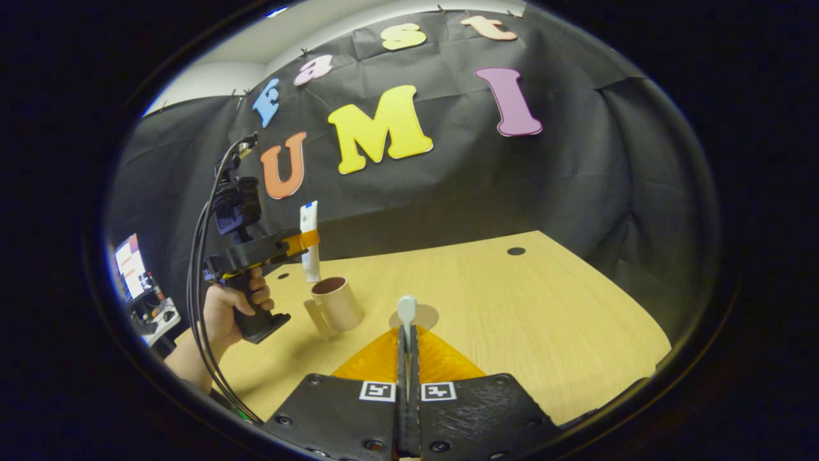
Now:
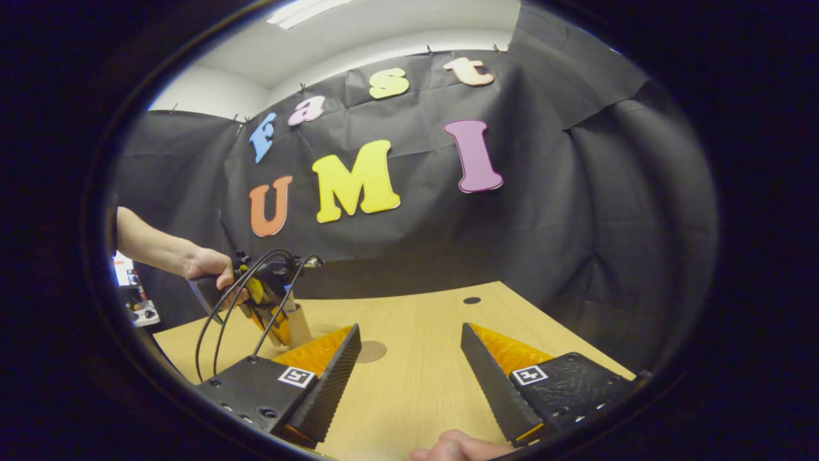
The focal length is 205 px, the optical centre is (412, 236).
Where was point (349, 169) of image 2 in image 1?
[371, 116]
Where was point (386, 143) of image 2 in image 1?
[411, 88]
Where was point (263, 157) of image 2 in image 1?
[271, 120]
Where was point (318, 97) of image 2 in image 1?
[324, 56]
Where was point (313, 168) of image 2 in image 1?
[330, 119]
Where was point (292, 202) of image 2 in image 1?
[308, 157]
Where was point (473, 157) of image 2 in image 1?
[510, 101]
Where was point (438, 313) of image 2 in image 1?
[483, 266]
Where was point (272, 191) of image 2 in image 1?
[285, 150]
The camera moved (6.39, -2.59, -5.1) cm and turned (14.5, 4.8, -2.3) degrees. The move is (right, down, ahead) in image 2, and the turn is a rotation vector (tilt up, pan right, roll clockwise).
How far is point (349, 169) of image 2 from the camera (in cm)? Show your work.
In image 1: (371, 116)
Lens distortion: too large to triangulate
Depth ≈ 75.0 cm
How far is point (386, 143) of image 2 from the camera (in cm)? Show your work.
In image 1: (411, 88)
Lens distortion: too large to triangulate
Depth ≈ 71.7 cm
